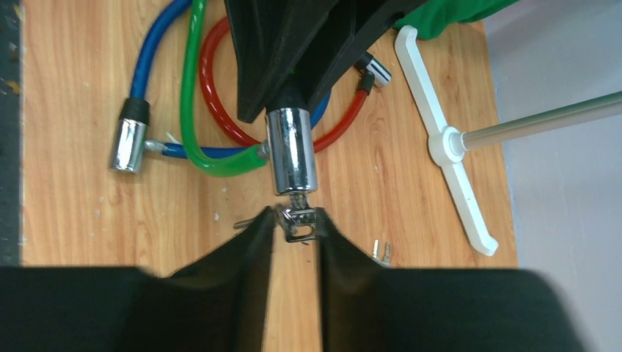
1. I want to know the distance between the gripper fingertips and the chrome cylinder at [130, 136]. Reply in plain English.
The gap from the gripper tips to the chrome cylinder at [130, 136] is around 16.7 cm.
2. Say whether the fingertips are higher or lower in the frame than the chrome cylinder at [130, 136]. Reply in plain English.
In the frame, the fingertips appear lower than the chrome cylinder at [130, 136].
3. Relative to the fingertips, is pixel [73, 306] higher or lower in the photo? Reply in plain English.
In the photo, pixel [73, 306] appears lower than the fingertips.
